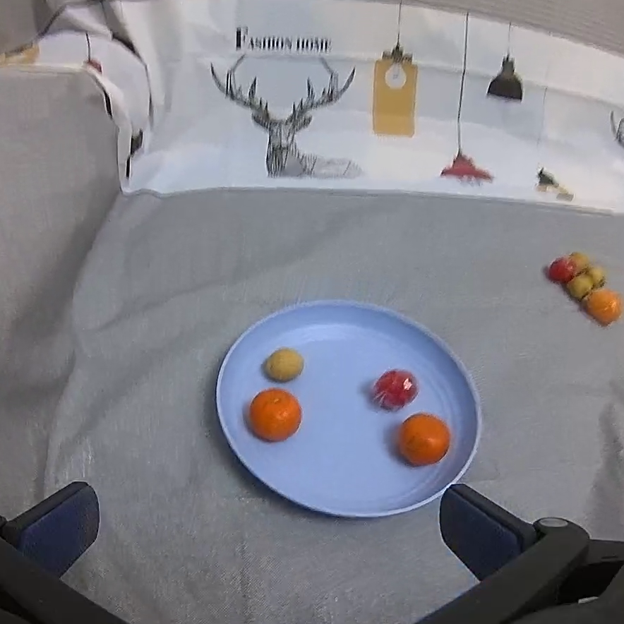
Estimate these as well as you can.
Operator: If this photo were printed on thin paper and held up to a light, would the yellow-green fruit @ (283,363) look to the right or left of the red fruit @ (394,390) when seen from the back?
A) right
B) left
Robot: A
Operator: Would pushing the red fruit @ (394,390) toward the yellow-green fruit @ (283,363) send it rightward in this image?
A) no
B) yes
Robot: A
